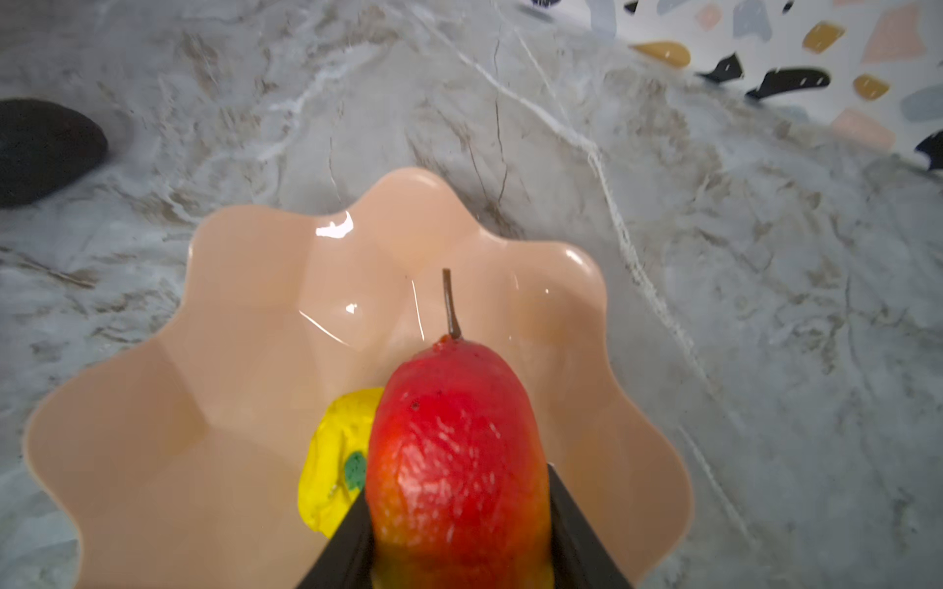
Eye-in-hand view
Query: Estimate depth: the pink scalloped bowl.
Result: 0.153 meters
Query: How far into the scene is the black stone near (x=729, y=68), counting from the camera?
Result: 0.313 meters
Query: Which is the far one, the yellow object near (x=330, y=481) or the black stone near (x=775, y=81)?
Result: The black stone
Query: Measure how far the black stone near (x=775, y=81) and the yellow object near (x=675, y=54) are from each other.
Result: 0.091 meters
